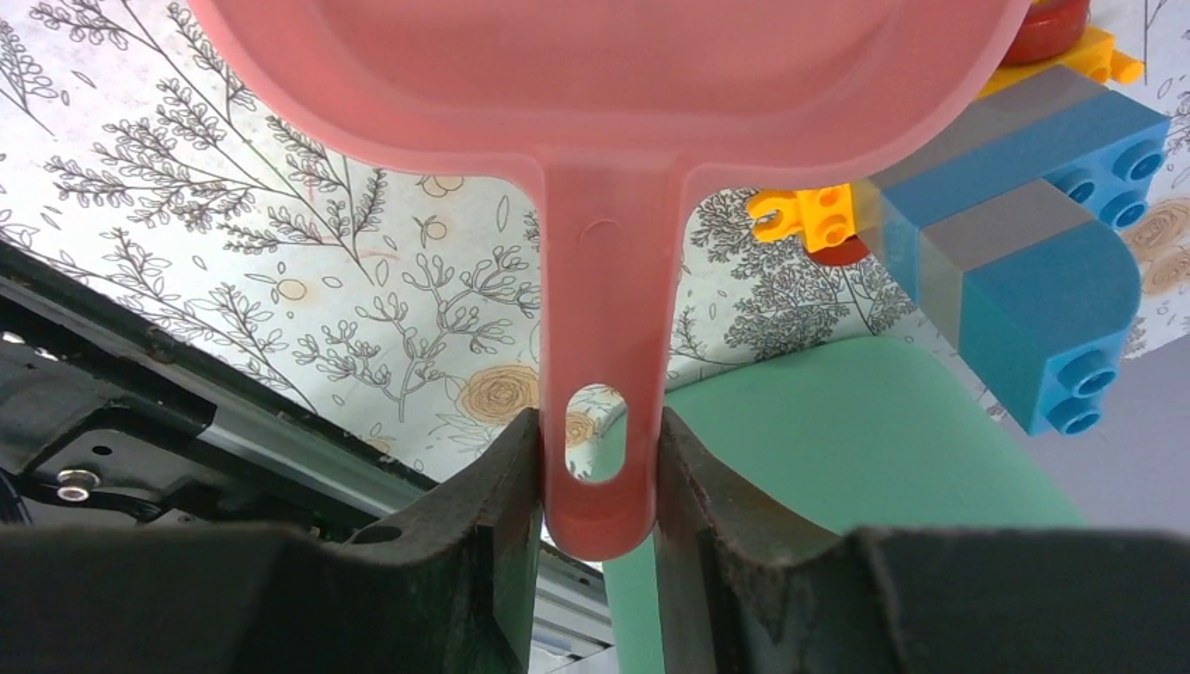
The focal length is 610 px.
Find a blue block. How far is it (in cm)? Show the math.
Pixel: (1051, 298)
Edge pixels: (1020, 251), (1099, 416)
Size in the image = sqrt((1099 - 1020)^2 + (416 - 251)^2) = 183 px
True size: about 4.0 cm
Distance from the camera = focal length * true size / size in the image = 610 * 4.0 / 183 = 13.3 cm
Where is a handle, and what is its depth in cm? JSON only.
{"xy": [613, 223], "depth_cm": 10.4}
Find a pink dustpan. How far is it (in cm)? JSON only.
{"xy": [637, 104], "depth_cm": 10.8}
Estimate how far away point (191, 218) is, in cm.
18.4
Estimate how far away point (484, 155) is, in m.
0.100
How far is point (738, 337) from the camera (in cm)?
27.1
